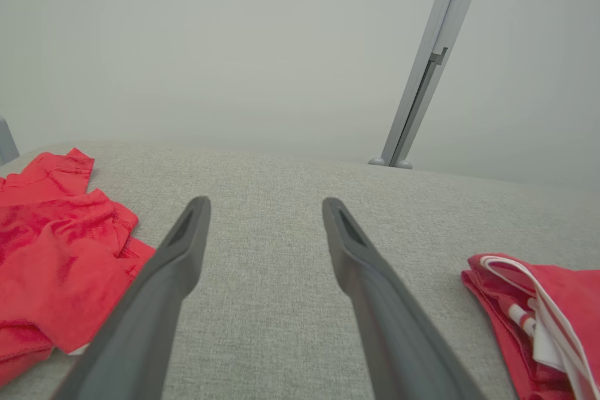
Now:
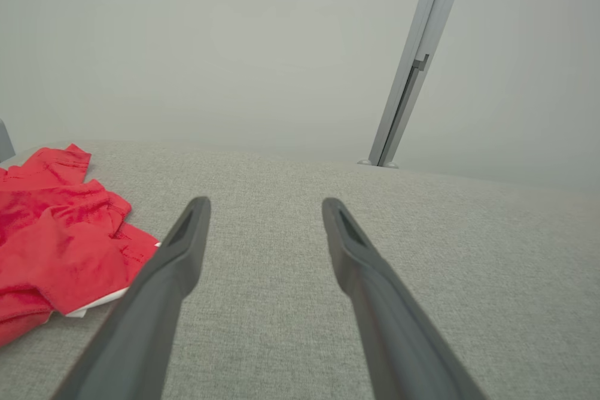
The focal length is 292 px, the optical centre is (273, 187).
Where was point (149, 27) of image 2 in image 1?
[153, 20]
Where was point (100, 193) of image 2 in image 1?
[104, 205]
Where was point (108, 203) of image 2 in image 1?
[113, 215]
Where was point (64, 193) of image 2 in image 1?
[66, 205]
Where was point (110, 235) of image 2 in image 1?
[116, 254]
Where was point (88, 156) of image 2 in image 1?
[91, 161]
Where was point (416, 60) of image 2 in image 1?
[433, 54]
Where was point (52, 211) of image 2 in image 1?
[53, 227]
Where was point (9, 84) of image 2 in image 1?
[10, 81]
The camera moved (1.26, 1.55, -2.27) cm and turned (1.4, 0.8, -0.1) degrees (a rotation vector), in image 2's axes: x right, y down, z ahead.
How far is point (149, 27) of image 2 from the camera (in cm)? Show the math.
In image 1: (153, 20)
Lens distortion: small
With the camera's turn undone = (153, 20) rotated by (-1.4, -0.8, 0.1) degrees = (150, 28)
Shift in x = 150 - 149 = 1 px, too small to triangulate
Depth ≈ 59.7 cm
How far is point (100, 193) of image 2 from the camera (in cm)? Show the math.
In image 1: (104, 205)
Lens distortion: small
With the camera's turn undone = (104, 205) rotated by (-1.4, -0.8, 0.1) degrees = (98, 212)
Shift in y = 212 - 193 = 19 px
Pixels from centre = 212 - 187 = 25 px
Depth = (focal length * move down - pixels from centre * move ahead) / shift = (292 * 1.55 - 25 * (-2.27)) / 19 = (452.6 - (-56.75)) / 19 = 509.35 / 19 = 26.8 cm
